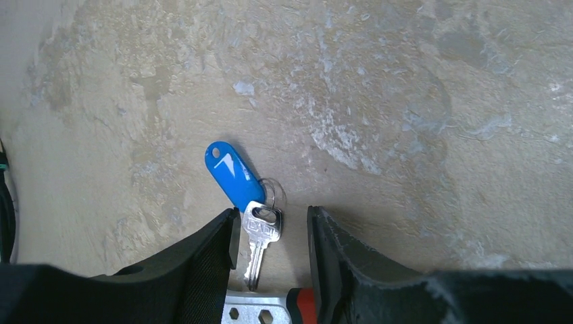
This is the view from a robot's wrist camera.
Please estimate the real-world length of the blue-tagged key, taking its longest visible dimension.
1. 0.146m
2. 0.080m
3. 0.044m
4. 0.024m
3.
